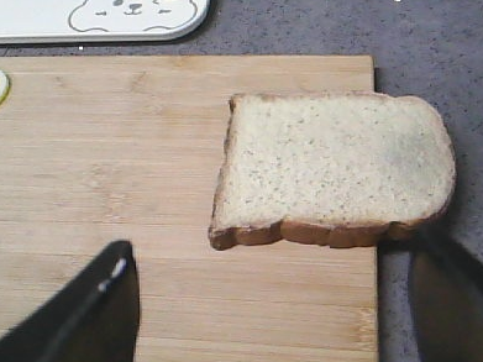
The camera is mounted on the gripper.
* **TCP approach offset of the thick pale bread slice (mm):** 226
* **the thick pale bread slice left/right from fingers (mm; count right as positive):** +37
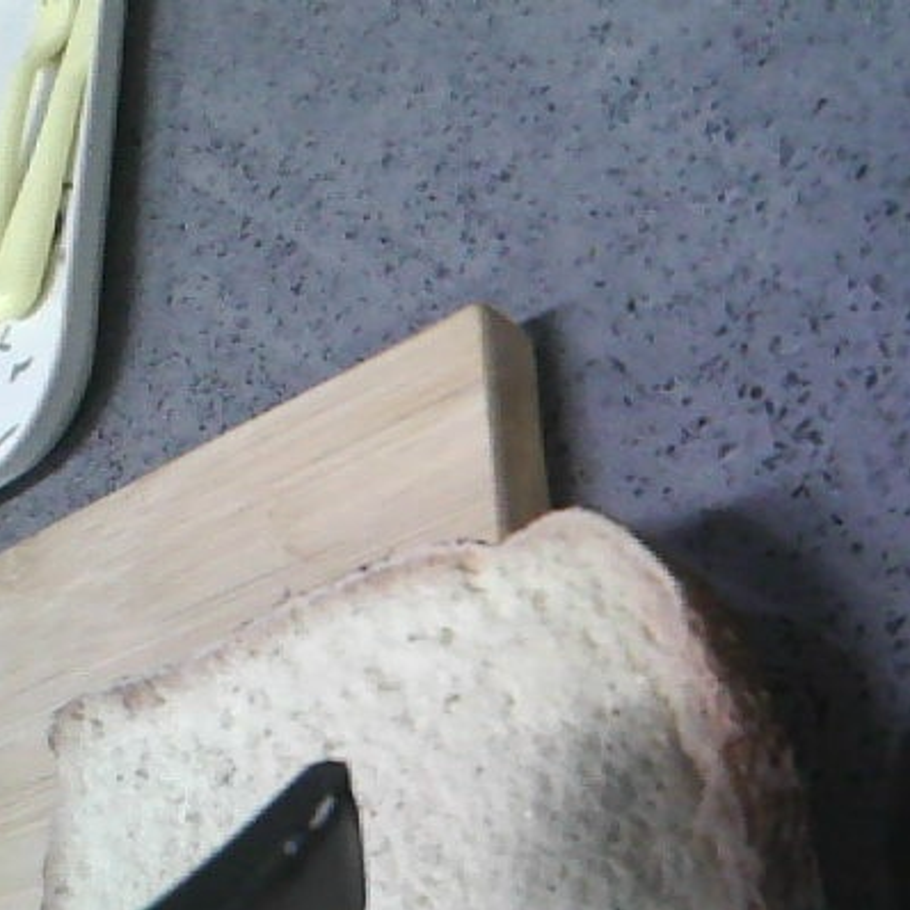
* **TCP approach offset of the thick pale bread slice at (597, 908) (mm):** 18
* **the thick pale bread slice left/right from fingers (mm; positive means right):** -5
